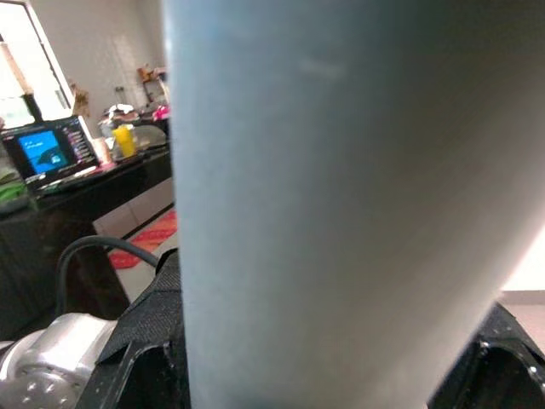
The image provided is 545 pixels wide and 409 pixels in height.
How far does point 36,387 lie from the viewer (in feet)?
0.721

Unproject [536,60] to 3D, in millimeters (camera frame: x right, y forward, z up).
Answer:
(30, 40, 16)

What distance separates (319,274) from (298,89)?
0.024 metres

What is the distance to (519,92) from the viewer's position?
40mm

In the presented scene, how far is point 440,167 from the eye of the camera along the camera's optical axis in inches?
1.60

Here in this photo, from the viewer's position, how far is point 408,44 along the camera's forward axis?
38 millimetres

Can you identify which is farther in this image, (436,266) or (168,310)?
(168,310)

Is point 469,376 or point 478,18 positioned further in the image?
point 469,376

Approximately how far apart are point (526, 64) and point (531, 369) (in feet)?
0.149

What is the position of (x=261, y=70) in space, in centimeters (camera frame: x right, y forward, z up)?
(-0.1, 4.1, 1.6)

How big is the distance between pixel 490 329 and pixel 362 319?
0.026 meters

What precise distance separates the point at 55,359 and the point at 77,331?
0.020 m

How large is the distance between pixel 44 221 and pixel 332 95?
113.5cm

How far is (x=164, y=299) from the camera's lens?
0.068 m

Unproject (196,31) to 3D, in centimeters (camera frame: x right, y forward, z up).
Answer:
(-1.0, 4.3, 2.1)

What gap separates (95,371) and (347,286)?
4.9 centimetres

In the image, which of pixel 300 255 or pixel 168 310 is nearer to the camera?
pixel 300 255

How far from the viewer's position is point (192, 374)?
6.3 cm

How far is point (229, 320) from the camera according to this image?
53mm

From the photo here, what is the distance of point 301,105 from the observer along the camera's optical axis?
0.040 metres

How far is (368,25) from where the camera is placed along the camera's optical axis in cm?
3.8
